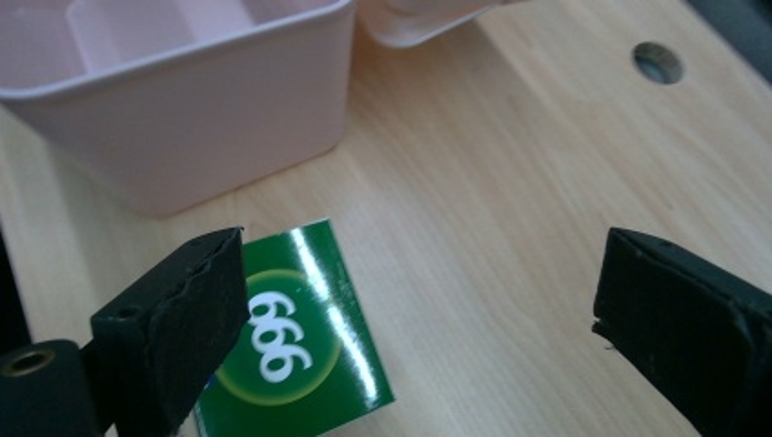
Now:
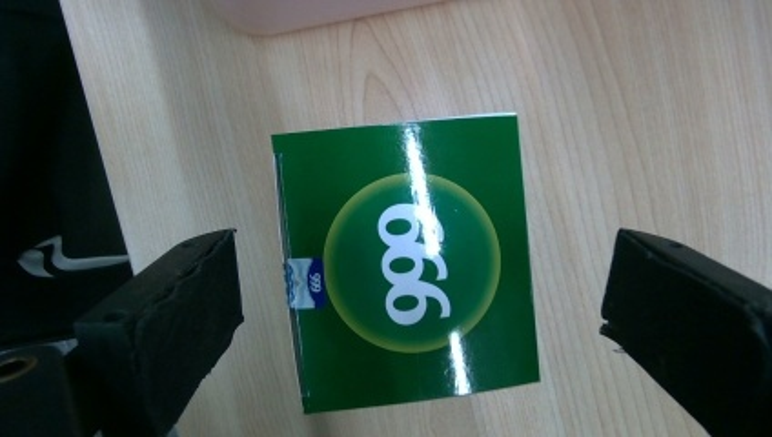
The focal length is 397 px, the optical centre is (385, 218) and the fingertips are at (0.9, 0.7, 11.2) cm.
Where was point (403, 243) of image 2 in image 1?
[266, 321]
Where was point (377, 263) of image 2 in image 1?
[249, 339]
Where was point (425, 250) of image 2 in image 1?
[282, 322]
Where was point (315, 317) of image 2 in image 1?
[210, 394]
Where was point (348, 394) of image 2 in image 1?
out of view
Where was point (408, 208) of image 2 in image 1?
[266, 295]
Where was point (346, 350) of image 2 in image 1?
[236, 416]
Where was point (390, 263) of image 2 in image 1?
[259, 337]
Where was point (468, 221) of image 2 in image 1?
[308, 295]
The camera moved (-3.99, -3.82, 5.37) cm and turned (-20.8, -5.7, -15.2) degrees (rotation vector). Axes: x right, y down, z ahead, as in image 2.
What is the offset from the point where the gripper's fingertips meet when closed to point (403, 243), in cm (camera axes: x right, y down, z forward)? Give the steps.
Match in image 1: (266, 321)
Lens distortion: small
Without the rotation = (266, 321) rotated by (20.8, 5.7, 15.2) degrees = (306, 147)
Shift in x = 306 - 403 = -97 px
Pixels from centre = 306 - 385 = -79 px
Depth = (focal length * move right - pixels from centre * move ahead) / shift = (397 * (-3.99) - (-79) * 5.37) / (-97) = (-1584.03 - (-424.23)) / (-97) = -1159.8 / (-97) = 12.0 cm
Right of the camera = (x - centre x) * depth / focal length = (403 - 385) * 12.0 / 397 = 0.5 cm
Down from the camera = (y - centre y) * depth / focal length = (243 - 218) * 12.0 / 397 = 0.8 cm
From the fingertips = (right, down, depth) - fingertips = (0.5, 0.8, 12.0) - (0.9, 0.7, 11.2) = (-0.4, 0.1, 0.8) cm
If I closed now, would that point be between the fingertips? maybe
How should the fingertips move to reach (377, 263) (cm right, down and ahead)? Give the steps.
Match in image 1: (249, 339)
Lens distortion: small
Without the rotation = (249, 339) rotated by (20.8, 5.7, 15.2) degrees = (288, 159)
Shift in y = 159 - 263 = -104 px
Pixels from centre = 159 - 218 = -59 px
Depth = (focal length * move down - pixels from centre * move ahead) / shift = (397 * (-3.82) - (-59) * 5.37) / (-104) = (-1516.54 - (-316.83)) / (-104) = -1199.71 / (-104) = 11.5 cm
Right of the camera = (x - centre x) * depth / focal length = (377 - 385) * 11.5 / 397 = -0.2 cm
Down from the camera = (y - centre y) * depth / focal length = (263 - 218) * 11.5 / 397 = 1.3 cm
From the fingertips = (right, down, depth) - fingertips = (-0.2, 1.3, 11.5) - (0.9, 0.7, 11.2) = (-1.1, 0.6, 0.3) cm
If I closed now, would that point be between the fingertips? yes
